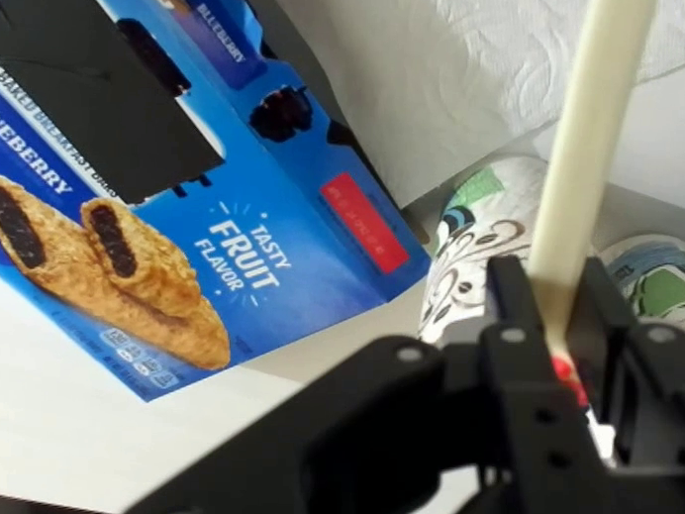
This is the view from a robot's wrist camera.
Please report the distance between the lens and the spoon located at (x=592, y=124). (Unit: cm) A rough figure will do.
13 centimeters
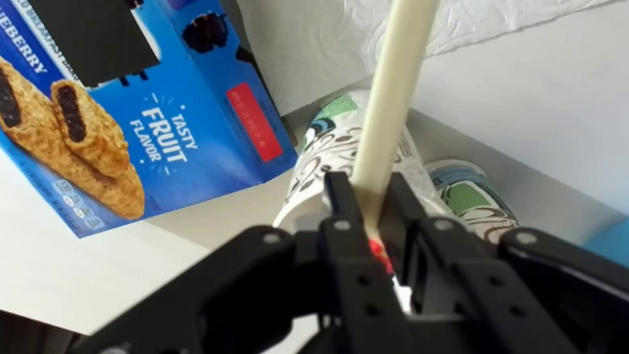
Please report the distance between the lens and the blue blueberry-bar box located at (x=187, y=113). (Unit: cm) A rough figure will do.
27 centimeters
